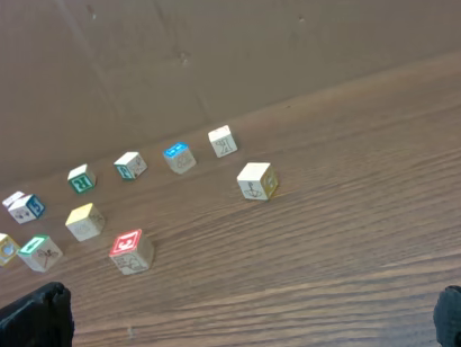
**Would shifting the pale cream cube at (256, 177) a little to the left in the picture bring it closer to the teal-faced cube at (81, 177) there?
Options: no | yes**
yes

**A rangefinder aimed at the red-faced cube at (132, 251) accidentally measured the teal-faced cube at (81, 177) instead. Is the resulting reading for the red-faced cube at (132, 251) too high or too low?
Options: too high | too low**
too high

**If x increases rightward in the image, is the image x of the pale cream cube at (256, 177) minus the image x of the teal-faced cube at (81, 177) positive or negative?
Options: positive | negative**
positive

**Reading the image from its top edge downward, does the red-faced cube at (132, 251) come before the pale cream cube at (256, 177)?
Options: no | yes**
no

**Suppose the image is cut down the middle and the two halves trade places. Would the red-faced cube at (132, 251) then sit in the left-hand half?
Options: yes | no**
no

